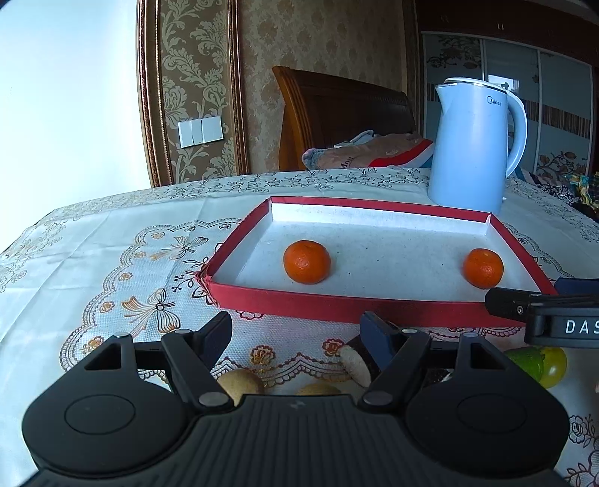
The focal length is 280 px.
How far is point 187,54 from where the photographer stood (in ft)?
2.373

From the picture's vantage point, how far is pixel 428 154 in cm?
152.9

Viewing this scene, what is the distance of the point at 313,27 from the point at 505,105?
1325mm

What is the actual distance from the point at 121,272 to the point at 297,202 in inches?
9.56

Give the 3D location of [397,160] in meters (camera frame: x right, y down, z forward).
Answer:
(0.477, -0.420, 1.226)

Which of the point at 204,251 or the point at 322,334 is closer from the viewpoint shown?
the point at 322,334

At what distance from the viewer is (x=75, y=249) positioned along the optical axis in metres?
0.342

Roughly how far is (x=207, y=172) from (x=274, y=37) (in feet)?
2.407

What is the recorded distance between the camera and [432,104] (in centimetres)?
298.7

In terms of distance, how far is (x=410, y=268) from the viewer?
0.276 meters

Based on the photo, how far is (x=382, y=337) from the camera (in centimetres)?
10.9

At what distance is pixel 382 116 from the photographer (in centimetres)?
184.0

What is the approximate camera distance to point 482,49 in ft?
7.215

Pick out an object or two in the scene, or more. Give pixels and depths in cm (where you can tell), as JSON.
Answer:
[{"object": "table", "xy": [94, 240], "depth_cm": 36.8}, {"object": "green-yellow fruit", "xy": [539, 362]}, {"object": "shallow red-edged tray", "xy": [337, 305], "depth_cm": 20.2}, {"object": "pale blue kettle", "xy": [474, 146], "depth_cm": 37.0}]

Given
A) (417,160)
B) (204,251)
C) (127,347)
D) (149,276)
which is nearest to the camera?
(127,347)

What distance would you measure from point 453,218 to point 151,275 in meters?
0.386

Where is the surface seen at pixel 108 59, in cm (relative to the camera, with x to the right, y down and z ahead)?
(-56.7, -57.2, 55.6)
